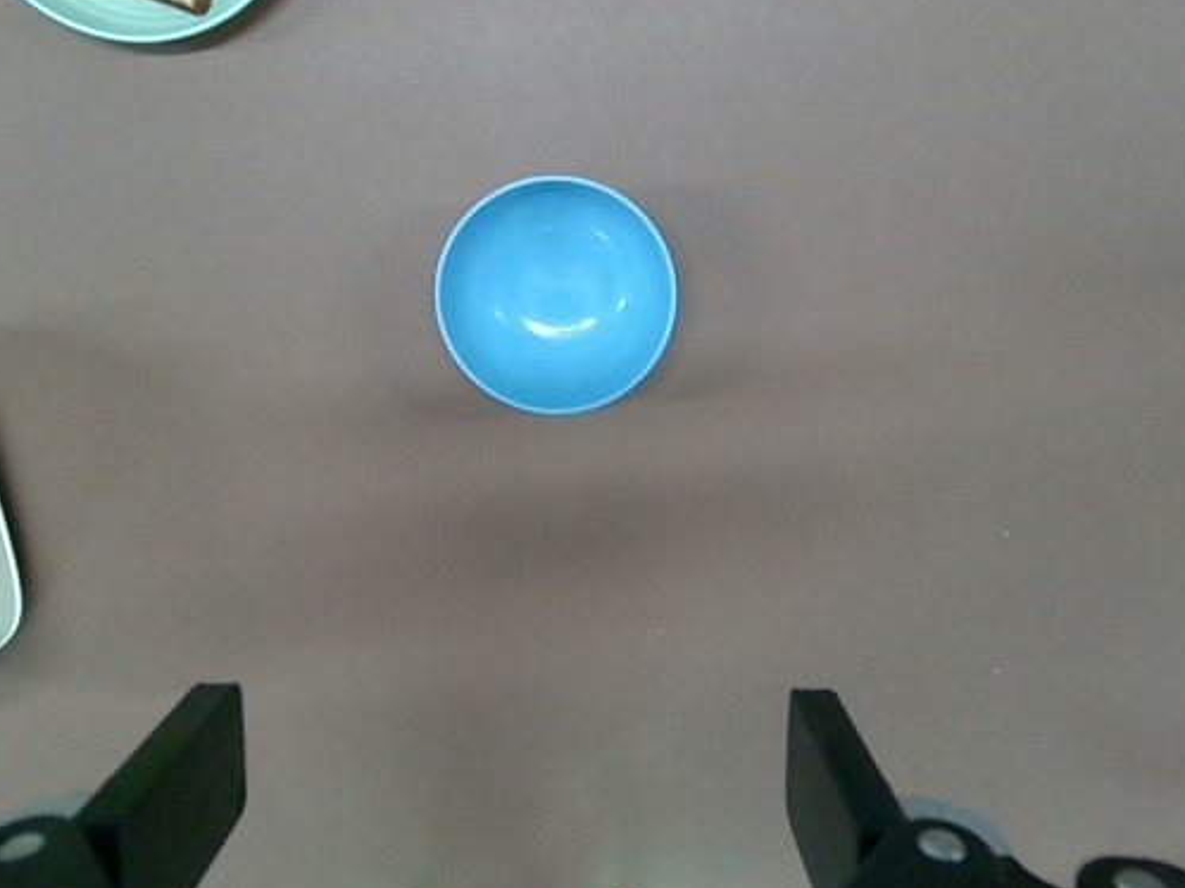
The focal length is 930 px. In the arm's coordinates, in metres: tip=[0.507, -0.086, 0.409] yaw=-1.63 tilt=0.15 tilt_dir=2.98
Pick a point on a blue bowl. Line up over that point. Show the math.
Blue bowl: at (557, 277)
Spot straight below the gripper: (571, 308)
Error right in the picture ≈ -0.007 m
Error up in the picture ≈ 0.020 m
Picture right, in the arm's axes = (cos(yaw), sin(yaw)) = (cos(-1.63), sin(-1.63)) = (-0.059, -0.998)
Picture up, in the arm's axes = (-sin(yaw), cos(yaw)) = (0.998, -0.059)
Move = error right * picture right + error up * picture up = -0.007 * (-0.059, -0.998) + 0.020 * (0.998, -0.059) = (0.020, 0.006) m
Goal = tip + move = (0.507, -0.086) + (0.020, 0.006) = (0.527, -0.080) m
Length of the move = sqrt(0.020^2 + 0.006^2) = 0.021 m
Lined up to begin with (within 0.02 m)? 0.021 >= 0.02, so no
